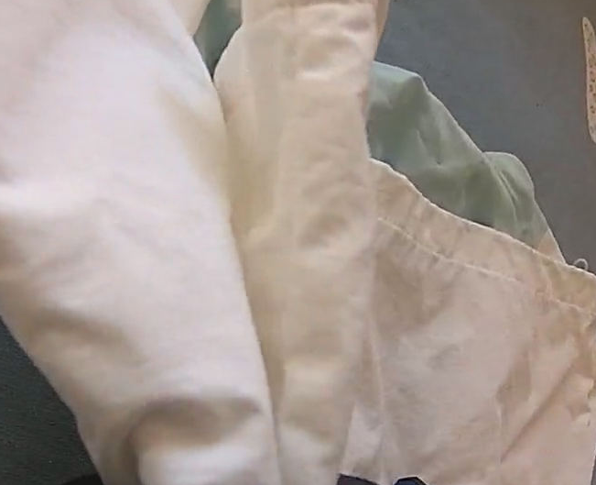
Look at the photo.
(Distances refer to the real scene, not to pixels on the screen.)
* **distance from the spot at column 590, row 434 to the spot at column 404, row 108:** 0.309 m.
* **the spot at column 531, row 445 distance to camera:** 0.407 m.
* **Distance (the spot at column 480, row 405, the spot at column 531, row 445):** 0.097 m.
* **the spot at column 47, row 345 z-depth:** 0.083 m.
